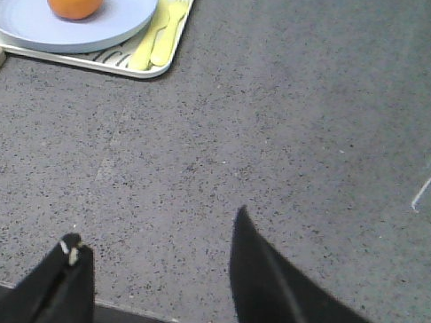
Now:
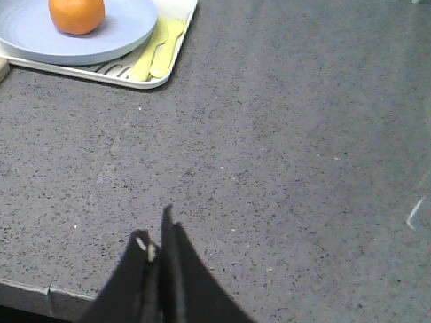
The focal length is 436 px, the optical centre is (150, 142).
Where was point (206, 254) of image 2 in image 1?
[207, 254]
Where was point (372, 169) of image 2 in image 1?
[379, 163]
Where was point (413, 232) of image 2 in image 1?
[419, 230]
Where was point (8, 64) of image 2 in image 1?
[3, 52]
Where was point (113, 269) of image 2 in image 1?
[112, 271]
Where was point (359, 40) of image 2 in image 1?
[368, 21]
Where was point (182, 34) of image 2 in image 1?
[184, 17]
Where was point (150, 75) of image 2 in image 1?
[150, 63]
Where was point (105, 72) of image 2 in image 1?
[103, 60]
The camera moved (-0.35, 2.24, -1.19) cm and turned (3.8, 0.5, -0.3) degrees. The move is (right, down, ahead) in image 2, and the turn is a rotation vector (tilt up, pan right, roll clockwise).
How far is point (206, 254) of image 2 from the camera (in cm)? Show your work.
In image 1: (207, 254)
Lens distortion: small
With the camera's turn undone = (207, 254) rotated by (-3.8, -0.5, 0.3) degrees = (204, 286)
Parallax in y = 286 - 254 = 32 px
Pixels from centre = 286 - 142 = 144 px
Depth = (focal length × move down - pixels from centre × move ahead) / parallax = (436 × 2.24 - 144 × (-1.19)) / 32 = (976.64 - (-171.36)) / 32 = 1148 / 32 = 35.9 cm
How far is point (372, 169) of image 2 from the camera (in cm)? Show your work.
In image 1: (379, 163)
Lens distortion: small
With the camera's turn undone = (379, 163) rotated by (-3.8, -0.5, 0.3) degrees = (375, 193)
Parallax in y = 193 - 169 = 24 px
Pixels from centre = 193 - 142 = 51 px
Depth = (focal length × move down - pixels from centre × move ahead) / parallax = (436 × 2.24 - 51 × (-1.19)) / 24 = (976.64 - (-60.69)) / 24 = 1037.33 / 24 = 43.2 cm
